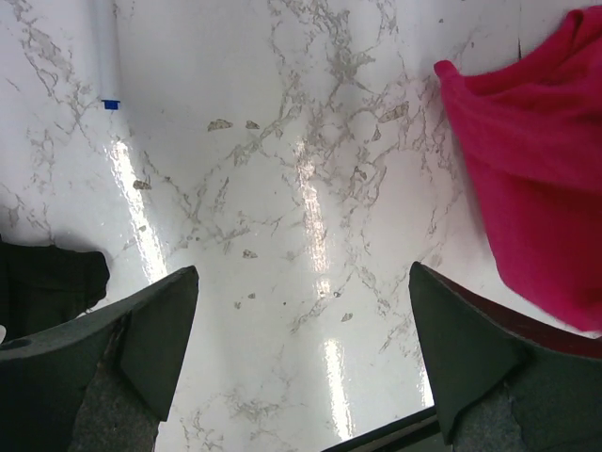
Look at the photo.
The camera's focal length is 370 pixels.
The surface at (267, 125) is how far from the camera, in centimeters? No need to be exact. Looks like 24 cm.
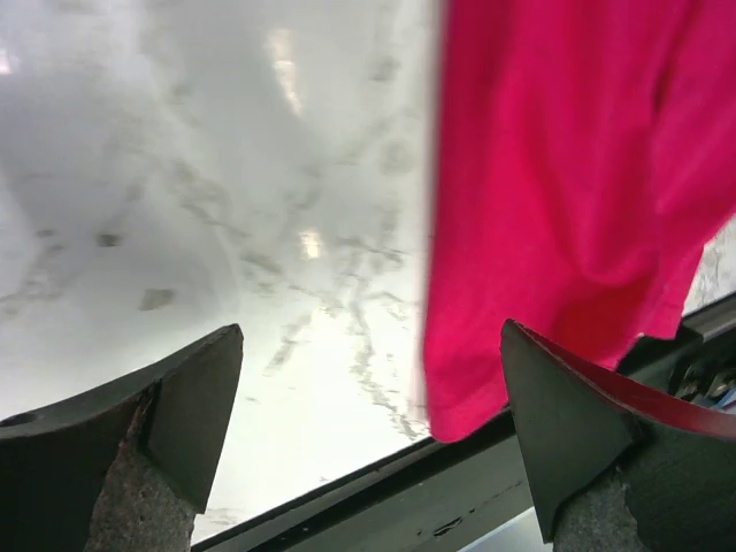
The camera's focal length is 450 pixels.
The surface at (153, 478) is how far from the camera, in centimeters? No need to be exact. Looks like 9 cm.
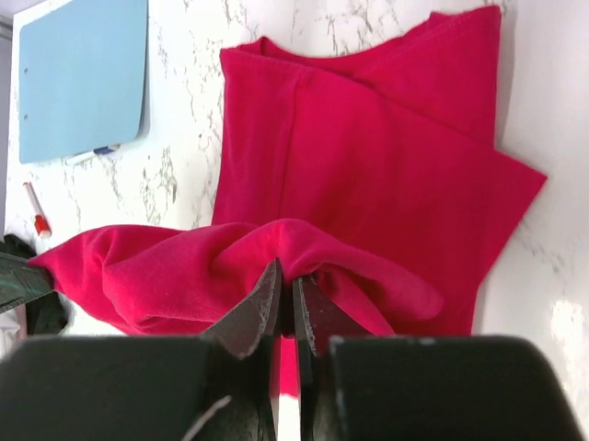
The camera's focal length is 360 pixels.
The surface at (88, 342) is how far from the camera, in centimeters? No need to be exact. Looks like 3 cm.
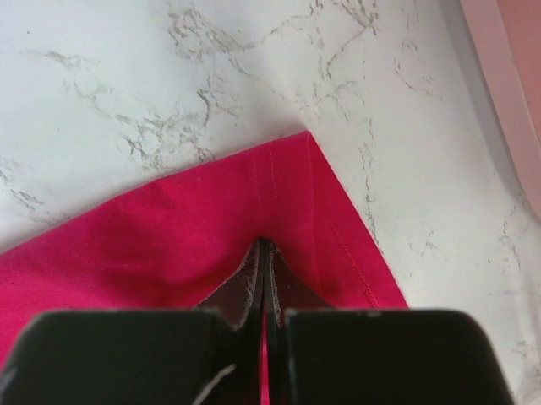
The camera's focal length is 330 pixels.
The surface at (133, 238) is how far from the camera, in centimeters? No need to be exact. Looks like 15 cm.
